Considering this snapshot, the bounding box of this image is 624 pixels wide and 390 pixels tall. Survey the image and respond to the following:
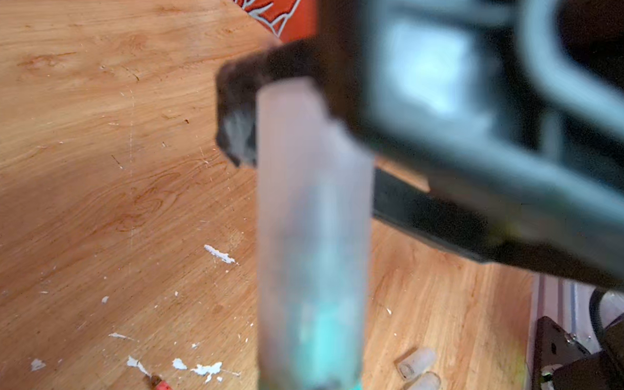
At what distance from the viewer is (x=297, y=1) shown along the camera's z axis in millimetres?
663

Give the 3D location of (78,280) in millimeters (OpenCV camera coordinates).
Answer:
(-162, 55, 234)

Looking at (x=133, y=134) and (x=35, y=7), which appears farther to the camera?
(x=35, y=7)

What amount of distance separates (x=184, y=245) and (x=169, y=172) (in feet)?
0.254

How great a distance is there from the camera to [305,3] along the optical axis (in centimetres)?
65.7

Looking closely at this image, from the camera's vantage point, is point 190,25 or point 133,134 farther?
point 190,25

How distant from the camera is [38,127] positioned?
29.8 centimetres

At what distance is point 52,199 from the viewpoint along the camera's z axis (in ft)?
0.859

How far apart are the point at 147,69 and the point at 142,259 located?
24.3 cm

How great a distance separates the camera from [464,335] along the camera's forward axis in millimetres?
361

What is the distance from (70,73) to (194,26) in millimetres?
214

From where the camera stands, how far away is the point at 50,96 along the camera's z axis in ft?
1.065

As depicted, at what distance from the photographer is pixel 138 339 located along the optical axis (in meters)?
0.227

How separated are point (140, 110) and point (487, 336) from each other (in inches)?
16.72

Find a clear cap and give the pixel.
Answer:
(309, 244)

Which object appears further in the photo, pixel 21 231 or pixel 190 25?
pixel 190 25

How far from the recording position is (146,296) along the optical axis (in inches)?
9.72

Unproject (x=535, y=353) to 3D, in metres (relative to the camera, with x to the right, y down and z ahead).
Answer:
(0.243, 0.164, 0.389)
